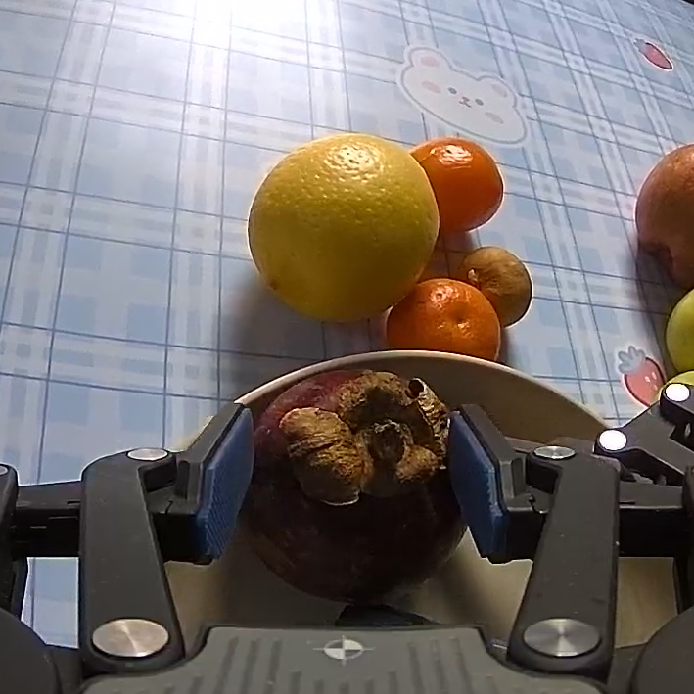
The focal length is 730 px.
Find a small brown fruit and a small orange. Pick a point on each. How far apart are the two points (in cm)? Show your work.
Small brown fruit: pixel (487, 268), depth ≈ 24.8 cm
Small orange: pixel (449, 317), depth ≈ 22.5 cm
Offset in the image plane ≈ 2.2 cm
Depth offset = 24.8 - 22.5 = 2.3 cm
Straight-line distance = √(offset in the image plane² + depth offset²) = √(2.2² + 2.3²) = 3.2 cm
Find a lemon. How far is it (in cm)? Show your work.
Pixel: (341, 228)
Edge pixels: (248, 227), (438, 227)
Apparent size = 438 - 248 = 190 px
Physical size ≈ 5.7 cm
Distance from the camera = focal length · physical size / apparent size = 730 · 5.7 / 190 = 21.9 cm
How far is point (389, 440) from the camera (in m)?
0.142
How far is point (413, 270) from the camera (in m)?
0.222
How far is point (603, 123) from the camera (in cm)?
36.3
